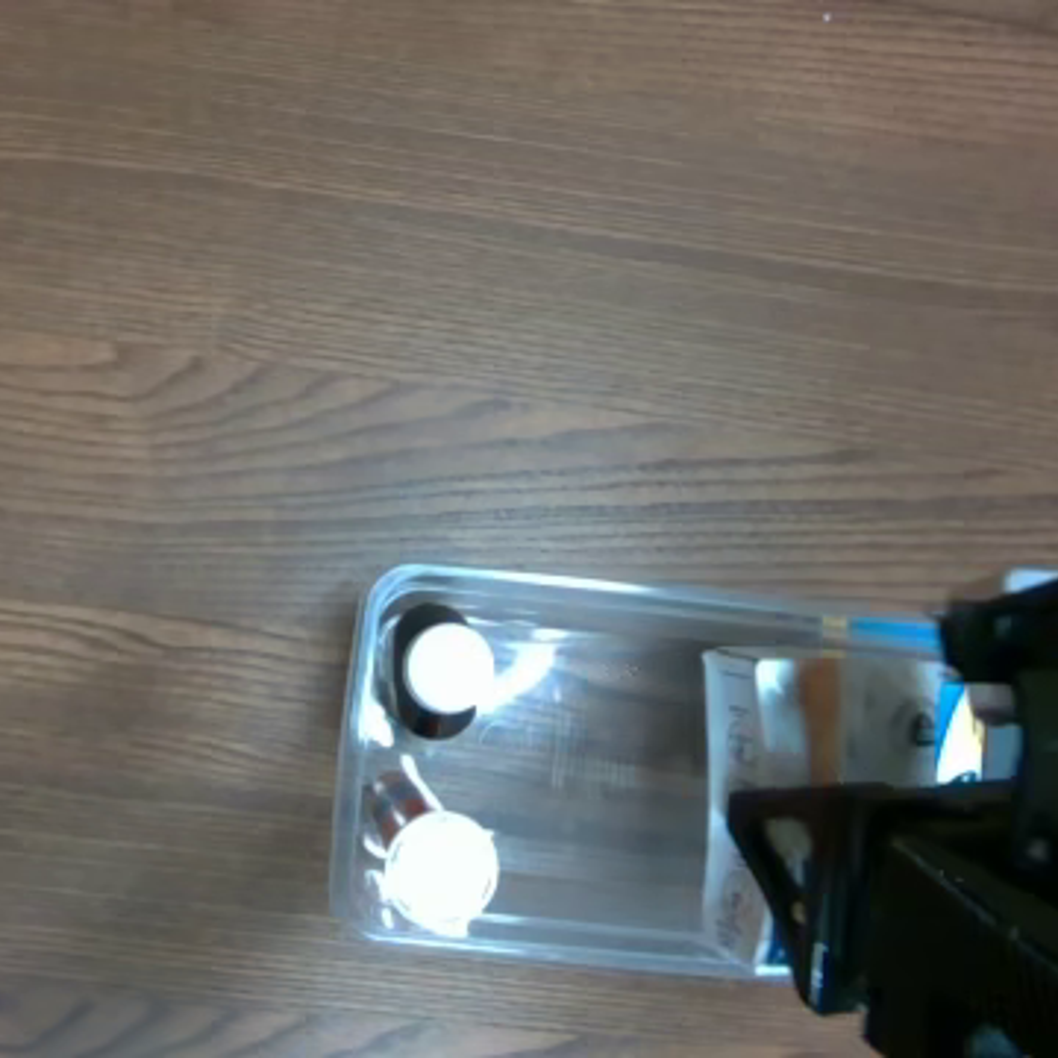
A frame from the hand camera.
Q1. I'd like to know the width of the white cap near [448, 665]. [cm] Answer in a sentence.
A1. A grasp on the white cap near [448, 665] requires a jaw opening of about 2.9 centimeters.

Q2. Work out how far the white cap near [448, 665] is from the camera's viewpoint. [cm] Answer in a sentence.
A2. The camera sees the white cap near [448, 665] at a depth of 32.0 centimeters.

